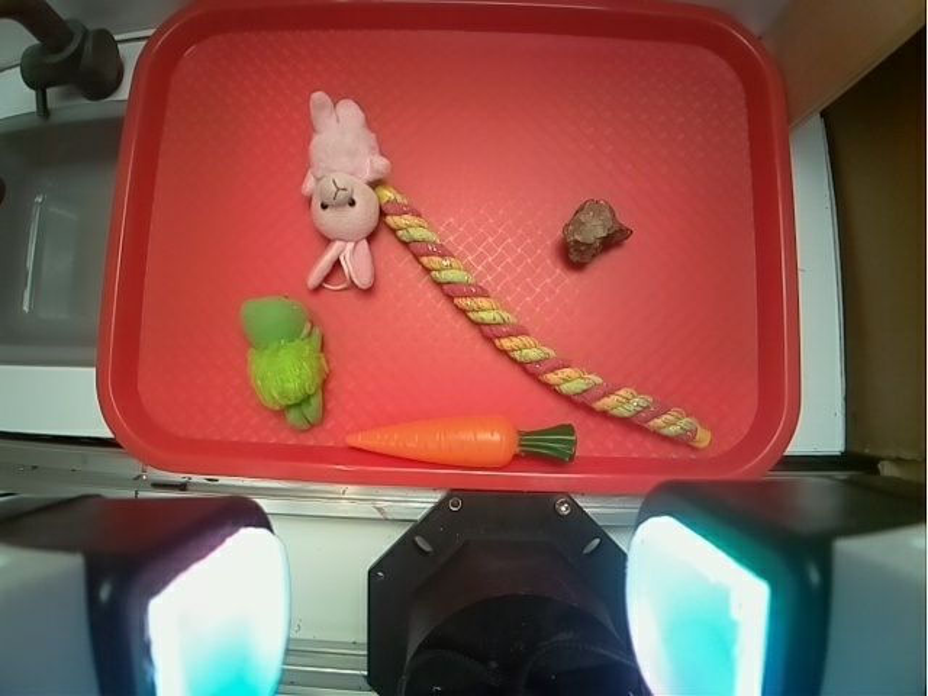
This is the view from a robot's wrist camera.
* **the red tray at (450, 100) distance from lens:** 30.0 centimeters.
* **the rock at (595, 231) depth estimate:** 26.8 centimeters.
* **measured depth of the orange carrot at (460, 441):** 26.3 centimeters.
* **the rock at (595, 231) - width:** 3.2 centimeters.
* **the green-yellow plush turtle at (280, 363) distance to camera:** 26.6 centimeters.
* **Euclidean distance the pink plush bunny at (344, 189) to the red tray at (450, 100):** 9.6 centimeters.
